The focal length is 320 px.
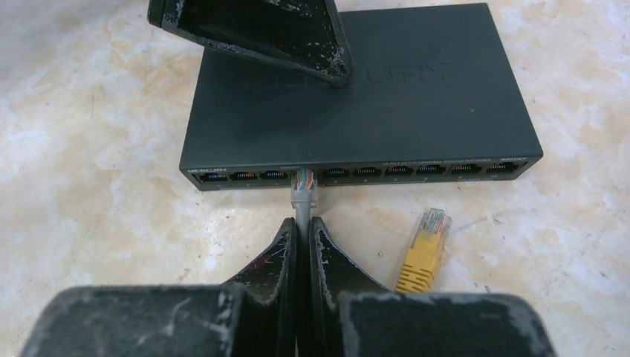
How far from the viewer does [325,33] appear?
0.138 m

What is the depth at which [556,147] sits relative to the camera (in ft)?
0.533

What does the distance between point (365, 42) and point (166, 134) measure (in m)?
0.122

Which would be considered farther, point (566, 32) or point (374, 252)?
point (566, 32)

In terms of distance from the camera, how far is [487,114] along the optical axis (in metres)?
0.143

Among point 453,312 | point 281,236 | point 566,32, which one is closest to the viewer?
point 453,312

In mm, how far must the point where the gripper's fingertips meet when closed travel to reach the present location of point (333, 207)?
16

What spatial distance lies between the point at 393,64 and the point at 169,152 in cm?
12.9

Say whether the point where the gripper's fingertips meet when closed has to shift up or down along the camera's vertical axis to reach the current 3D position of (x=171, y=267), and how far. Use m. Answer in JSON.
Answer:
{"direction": "down", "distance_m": 0.020}

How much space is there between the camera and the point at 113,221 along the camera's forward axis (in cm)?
16.2

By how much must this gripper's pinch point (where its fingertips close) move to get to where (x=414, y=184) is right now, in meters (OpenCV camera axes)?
(0.053, -0.018, 0.010)

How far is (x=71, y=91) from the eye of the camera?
20.5 centimetres

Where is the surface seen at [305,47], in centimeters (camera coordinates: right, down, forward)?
(-0.4, -5.8, 13.9)

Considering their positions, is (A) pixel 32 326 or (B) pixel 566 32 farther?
(B) pixel 566 32

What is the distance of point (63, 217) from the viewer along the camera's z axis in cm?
16.5

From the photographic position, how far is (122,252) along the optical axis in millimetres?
154

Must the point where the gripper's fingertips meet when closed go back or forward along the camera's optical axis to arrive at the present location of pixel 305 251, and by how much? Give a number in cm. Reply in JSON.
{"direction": "back", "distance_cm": 2.4}

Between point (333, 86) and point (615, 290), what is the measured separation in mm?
149

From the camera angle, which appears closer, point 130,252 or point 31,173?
point 130,252

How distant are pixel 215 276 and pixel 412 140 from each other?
10.7 centimetres

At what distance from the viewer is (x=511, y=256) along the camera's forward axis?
14.1cm

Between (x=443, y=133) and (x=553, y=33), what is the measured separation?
5.05 inches

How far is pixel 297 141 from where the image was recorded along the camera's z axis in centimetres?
14.4

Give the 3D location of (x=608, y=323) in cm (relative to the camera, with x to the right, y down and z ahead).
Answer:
(11.7, 5.7, 12.7)

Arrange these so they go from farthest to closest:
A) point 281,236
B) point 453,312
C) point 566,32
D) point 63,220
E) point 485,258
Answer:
point 566,32 > point 63,220 > point 485,258 > point 281,236 > point 453,312

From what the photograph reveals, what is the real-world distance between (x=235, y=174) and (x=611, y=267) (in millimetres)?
170

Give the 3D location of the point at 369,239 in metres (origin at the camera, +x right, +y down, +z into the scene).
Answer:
(0.025, 0.027, 0.148)
